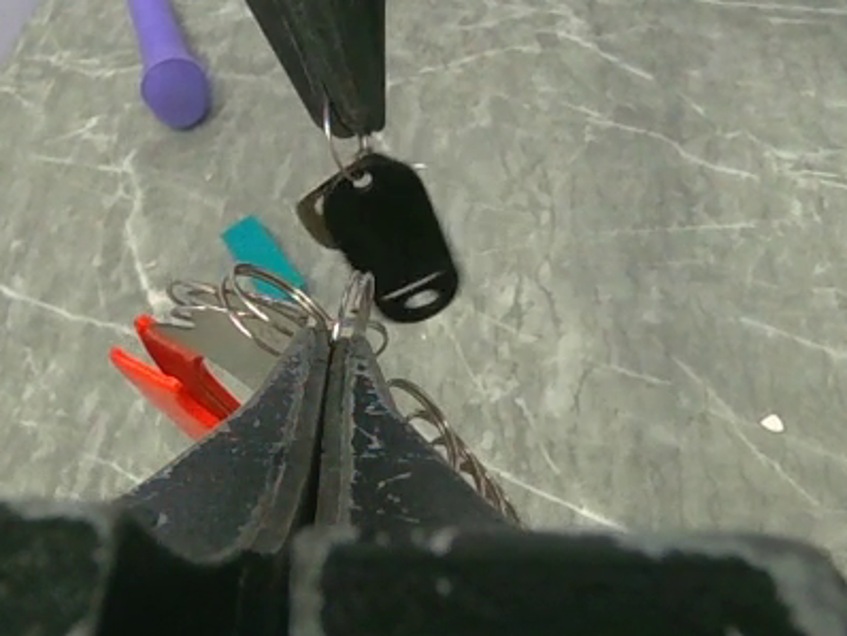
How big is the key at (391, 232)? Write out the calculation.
True size ~ 3.6 cm
Edge pixels: (348, 167), (441, 309)
Size in pixels = sqrt((441 - 348)**2 + (309 - 167)**2) = 170 px
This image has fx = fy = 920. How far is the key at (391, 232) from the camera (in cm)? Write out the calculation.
Depth = focal length * true size / size in pixels = 920 * 3.6 / 170 = 19.5 cm
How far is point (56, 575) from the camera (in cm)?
3.3
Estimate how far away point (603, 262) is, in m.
0.506
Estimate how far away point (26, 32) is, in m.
0.837
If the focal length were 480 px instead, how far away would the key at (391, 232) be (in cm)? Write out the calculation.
Depth = focal length * true size / size in pixels = 480 * 3.6 / 170 = 10.2 cm
